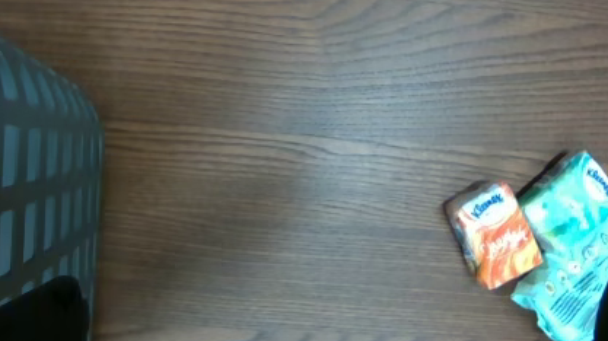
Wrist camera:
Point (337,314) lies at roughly 403 mm from the camera.
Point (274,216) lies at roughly 395 mm from the camera.
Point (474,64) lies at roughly 399 mm from the camera.
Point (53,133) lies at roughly 247 mm from the camera.
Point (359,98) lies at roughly 394 mm from the camera.
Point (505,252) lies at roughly 377 mm from the camera.
